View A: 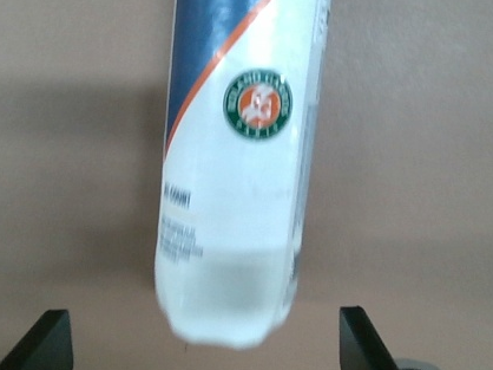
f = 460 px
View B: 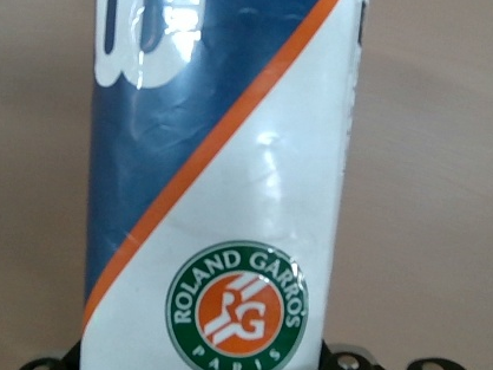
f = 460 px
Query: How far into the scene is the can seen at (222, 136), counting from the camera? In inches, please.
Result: 3.6 inches
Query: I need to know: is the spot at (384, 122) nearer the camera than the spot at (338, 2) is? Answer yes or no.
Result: no
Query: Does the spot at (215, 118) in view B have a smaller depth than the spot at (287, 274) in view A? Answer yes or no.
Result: yes
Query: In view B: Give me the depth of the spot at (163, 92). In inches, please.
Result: 3.5 inches
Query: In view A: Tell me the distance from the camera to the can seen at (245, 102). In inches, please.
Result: 7.5 inches
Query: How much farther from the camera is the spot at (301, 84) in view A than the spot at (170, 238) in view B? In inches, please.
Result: 4.0 inches
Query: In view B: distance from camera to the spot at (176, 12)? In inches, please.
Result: 3.4 inches
